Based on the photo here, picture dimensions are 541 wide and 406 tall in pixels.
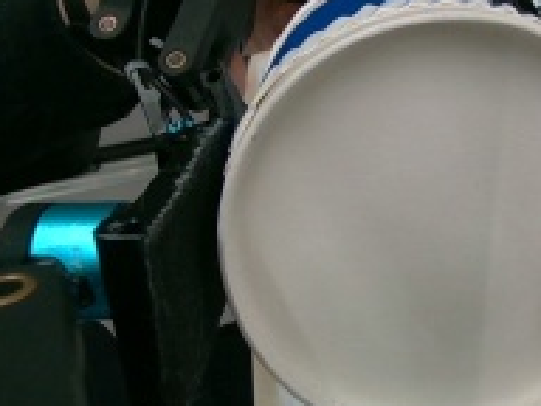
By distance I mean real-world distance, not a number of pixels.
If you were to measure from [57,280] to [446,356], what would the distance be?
0.182 ft

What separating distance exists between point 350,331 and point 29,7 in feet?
0.865

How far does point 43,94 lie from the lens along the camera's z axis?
0.321 m

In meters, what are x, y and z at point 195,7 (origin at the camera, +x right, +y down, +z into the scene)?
(-0.019, -0.051, 0.164)

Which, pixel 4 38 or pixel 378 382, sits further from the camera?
pixel 4 38

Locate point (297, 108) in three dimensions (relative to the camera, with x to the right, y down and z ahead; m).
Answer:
(0.004, -0.012, 0.082)

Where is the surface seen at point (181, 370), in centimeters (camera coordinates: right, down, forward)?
(-1.2, 2.3, 8.8)

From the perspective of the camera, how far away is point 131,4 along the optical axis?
0.167m

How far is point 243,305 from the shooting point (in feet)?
0.297

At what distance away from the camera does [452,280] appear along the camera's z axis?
0.087 meters

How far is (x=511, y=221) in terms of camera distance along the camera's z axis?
83 millimetres

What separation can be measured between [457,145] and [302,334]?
0.120 ft

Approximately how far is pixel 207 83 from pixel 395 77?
3.52 inches

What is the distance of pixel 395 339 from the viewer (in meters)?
0.092

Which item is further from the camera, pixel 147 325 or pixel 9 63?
pixel 9 63

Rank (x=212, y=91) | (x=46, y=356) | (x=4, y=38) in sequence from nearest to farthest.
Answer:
1. (x=46, y=356)
2. (x=212, y=91)
3. (x=4, y=38)

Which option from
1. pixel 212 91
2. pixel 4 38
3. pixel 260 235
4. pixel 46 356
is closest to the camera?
pixel 46 356

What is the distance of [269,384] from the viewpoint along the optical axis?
13.32 inches

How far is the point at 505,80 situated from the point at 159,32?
0.117 metres

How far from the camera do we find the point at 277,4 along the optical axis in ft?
0.664

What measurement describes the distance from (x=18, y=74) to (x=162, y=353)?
270 millimetres

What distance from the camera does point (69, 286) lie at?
0.258 feet

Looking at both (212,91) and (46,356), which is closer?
(46,356)
